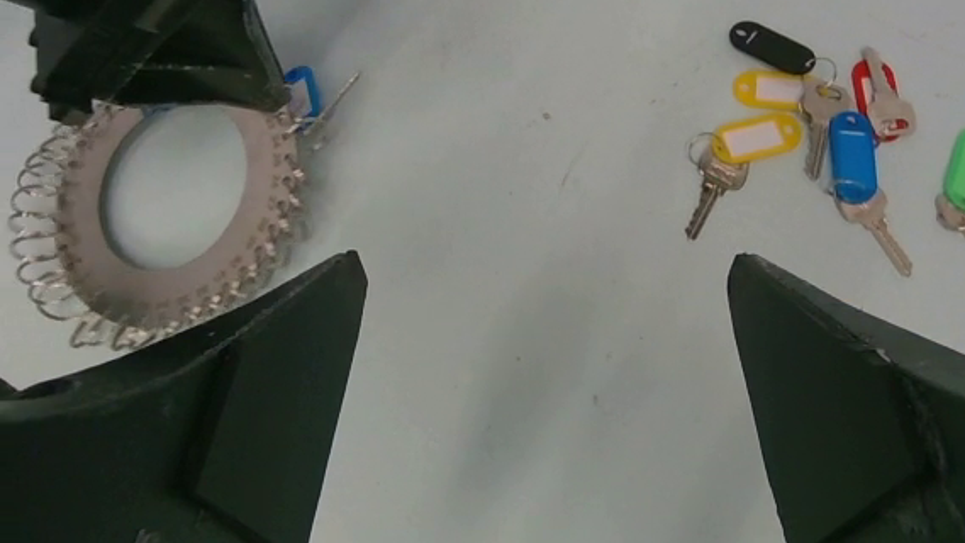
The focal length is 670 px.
Quick check: width of the blue key at (853,139), in centimetres?
2.1
I want to know how far the blue key at (853,139) is from the camera. I need it in centimetres.
33.4
depth from camera for the yellow-tagged key at (770,134)
I need it in centimetres.
34.1
